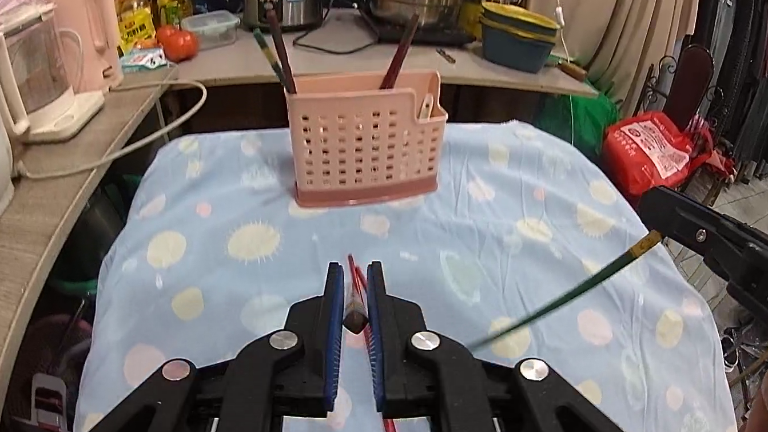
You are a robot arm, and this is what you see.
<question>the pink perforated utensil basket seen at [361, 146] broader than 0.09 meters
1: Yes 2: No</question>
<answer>1: Yes</answer>
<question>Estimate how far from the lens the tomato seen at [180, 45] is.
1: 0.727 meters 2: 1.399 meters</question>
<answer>1: 0.727 meters</answer>
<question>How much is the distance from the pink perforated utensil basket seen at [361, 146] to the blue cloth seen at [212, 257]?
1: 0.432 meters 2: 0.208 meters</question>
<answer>2: 0.208 meters</answer>
